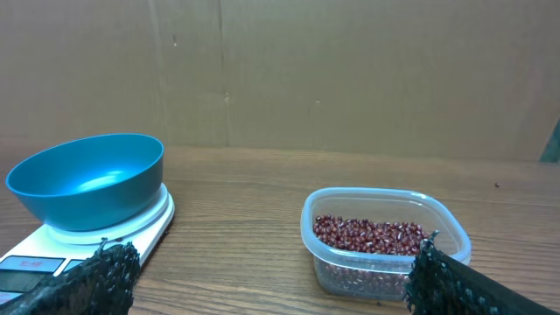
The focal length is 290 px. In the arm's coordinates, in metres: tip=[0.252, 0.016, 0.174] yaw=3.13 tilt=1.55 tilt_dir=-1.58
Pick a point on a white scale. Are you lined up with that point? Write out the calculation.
White scale: at (55, 248)
Where the gripper would land, going straight down: below the image
Error right in the image ≈ -0.252 m
Error up in the image ≈ 0.171 m
Image right, in the arm's axes = (cos(yaw), sin(yaw)) = (cos(3.13), sin(3.13)) = (-1.000, 0.012)
Image up, in the arm's axes = (-sin(yaw), cos(yaw)) = (-0.012, -1.000)
Move = error right × image right + error up × image up = -0.252 × (-1.000, 0.012) + 0.171 × (-0.012, -1.000) = (0.250, -0.174) m
Goal = tip + move = (0.252, 0.016) + (0.250, -0.174) = (0.502, -0.158) m
Distance to move = √(0.250² + (-0.174)²) = 0.305 m
Lined up (within 0.02 m)? 0.305 ≥ 0.02, so no
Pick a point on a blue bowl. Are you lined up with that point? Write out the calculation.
Blue bowl: at (114, 165)
Where the gripper would land, going straight down: below the image
Error right in the image ≈ -0.246 m
Error up in the image ≈ 0.304 m
Image right, in the arm's axes = (cos(yaw), sin(yaw)) = (cos(3.13), sin(3.13)) = (-1.000, 0.012)
Image up, in the arm's axes = (-sin(yaw), cos(yaw)) = (-0.012, -1.000)
Move = error right × image right + error up × image up = -0.246 × (-1.000, 0.012) + 0.304 × (-0.012, -1.000) = (0.242, -0.307) m
Goal = tip + move = (0.252, 0.016) + (0.242, -0.307) = (0.494, -0.291) m
Distance to move = √(0.242² + (-0.307)²) = 0.391 m
Lined up (within 0.02 m)? 0.391 ≥ 0.02, so no
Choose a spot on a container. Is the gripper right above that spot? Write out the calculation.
Container: at (360, 275)
Where the gripper would land, going straight down: below the image
Error right in the image ≈ 0.078 m
Error up in the image ≈ 0.117 m
Image right, in the arm's axes = (cos(yaw), sin(yaw)) = (cos(3.13), sin(3.13)) = (-1.000, 0.012)
Image up, in the arm's axes = (-sin(yaw), cos(yaw)) = (-0.012, -1.000)
Move = error right × image right + error up × image up = 0.078 × (-1.000, 0.012) + 0.117 × (-0.012, -1.000) = (-0.079, -0.116) m
Goal = tip + move = (0.252, 0.016) + (-0.079, -0.116) = (0.173, -0.100) m
Distance to move = √((-0.079)² + (-0.116)²) = 0.140 m
Lined up (within 0.02 m)? 0.140 ≥ 0.02, so no
